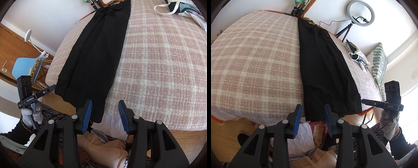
Distance of the bed seen at (x=254, y=62) from the lens?
4.3in
In this picture, how far from the camera is the point at (x=275, y=26)?
7.5in
What distance is the point at (x=341, y=96) from the camera at?
6.6in
Report the depth difference of the point at (x=344, y=25) with respect to the point at (x=328, y=118).
15.5in
What's the distance to the point at (x=245, y=77) from the camera position?
3.6in
Which is further off, the point at (x=334, y=103) or the point at (x=354, y=32)?
The point at (x=354, y=32)
What's the length of the vector from the point at (x=354, y=32) to the bed seen at (x=254, y=62)?
29.8in
